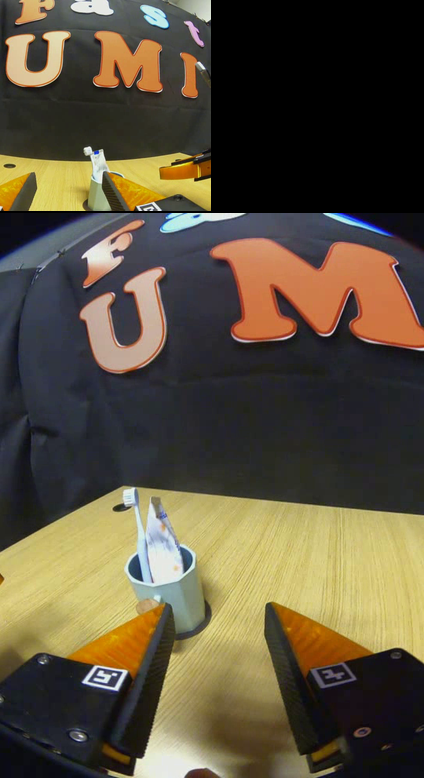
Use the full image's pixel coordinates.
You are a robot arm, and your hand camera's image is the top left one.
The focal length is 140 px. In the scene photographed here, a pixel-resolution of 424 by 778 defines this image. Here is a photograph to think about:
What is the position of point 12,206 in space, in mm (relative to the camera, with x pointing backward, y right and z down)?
(-54, -58, 80)

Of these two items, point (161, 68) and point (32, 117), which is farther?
point (161, 68)

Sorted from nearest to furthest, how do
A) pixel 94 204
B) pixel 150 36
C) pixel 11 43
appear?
pixel 94 204 < pixel 11 43 < pixel 150 36

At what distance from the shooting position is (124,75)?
2.133 ft

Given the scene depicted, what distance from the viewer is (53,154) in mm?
595

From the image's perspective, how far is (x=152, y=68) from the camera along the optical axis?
695mm

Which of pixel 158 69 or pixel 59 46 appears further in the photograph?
pixel 158 69

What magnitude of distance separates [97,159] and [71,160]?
0.394 m

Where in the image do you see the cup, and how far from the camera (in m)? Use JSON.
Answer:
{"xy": [97, 200], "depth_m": 0.257}

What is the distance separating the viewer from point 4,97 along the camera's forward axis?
51.7 cm

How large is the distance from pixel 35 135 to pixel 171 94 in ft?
2.527

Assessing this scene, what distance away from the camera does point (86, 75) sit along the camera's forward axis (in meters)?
0.609

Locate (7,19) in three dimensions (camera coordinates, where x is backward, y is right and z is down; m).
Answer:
(-0.489, -0.496, -0.590)

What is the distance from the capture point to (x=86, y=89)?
2.011 feet

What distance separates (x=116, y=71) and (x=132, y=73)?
8.1 centimetres

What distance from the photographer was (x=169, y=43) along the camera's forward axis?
0.734 meters

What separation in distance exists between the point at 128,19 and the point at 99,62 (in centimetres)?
39.6

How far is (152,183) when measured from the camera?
436 mm
